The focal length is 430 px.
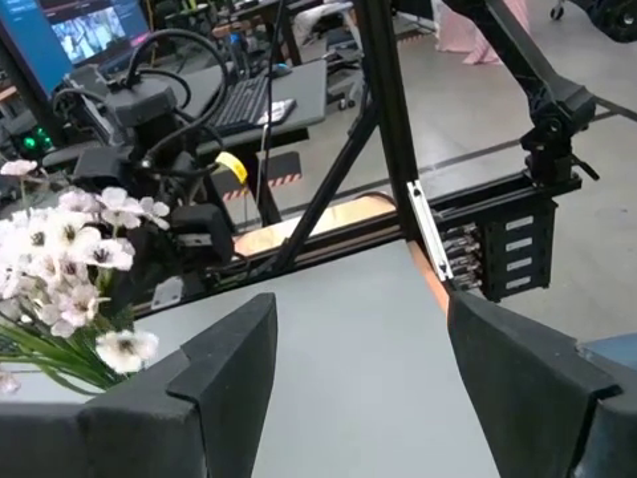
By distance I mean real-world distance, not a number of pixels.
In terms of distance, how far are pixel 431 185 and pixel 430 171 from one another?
0.553 ft

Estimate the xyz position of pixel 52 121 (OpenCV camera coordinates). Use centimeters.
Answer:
(-74.1, -32.7, 119.6)

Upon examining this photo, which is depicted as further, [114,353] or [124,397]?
[114,353]

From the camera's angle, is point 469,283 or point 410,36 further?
point 410,36

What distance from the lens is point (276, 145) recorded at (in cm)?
116.5

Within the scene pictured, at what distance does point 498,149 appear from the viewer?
2.665m

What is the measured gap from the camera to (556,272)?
167.1 cm

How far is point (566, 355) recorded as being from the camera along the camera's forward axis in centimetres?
7.0

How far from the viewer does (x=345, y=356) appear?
0.543m

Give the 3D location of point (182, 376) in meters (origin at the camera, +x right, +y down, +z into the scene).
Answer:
(-0.021, 0.021, 0.066)

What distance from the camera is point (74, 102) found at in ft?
1.832

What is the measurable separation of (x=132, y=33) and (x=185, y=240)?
1.378 m

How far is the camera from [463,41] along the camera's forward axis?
4265 millimetres

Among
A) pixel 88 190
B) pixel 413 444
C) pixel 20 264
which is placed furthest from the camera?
pixel 413 444

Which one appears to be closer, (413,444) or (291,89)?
(413,444)

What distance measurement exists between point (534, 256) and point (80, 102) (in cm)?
74.0

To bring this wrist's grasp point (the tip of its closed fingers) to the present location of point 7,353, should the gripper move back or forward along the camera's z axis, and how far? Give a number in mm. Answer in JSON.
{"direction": "forward", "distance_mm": 196}

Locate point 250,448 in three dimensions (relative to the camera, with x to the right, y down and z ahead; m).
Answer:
(-0.013, 0.041, 0.084)

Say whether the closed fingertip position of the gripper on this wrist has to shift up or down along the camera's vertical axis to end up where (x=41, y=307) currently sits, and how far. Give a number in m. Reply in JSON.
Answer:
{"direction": "down", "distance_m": 0.030}

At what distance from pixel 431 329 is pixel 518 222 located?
0.948ft

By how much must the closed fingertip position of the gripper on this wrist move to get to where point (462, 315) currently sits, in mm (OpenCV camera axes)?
(22, -2, -10)

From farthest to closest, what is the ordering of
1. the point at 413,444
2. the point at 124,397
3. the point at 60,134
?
the point at 60,134 > the point at 413,444 > the point at 124,397

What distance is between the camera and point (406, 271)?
25.27 inches

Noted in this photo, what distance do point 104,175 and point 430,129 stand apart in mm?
3028

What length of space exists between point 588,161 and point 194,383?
2.664 m

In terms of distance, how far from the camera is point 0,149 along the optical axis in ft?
13.564

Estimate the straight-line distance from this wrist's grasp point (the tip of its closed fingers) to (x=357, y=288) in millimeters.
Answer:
533
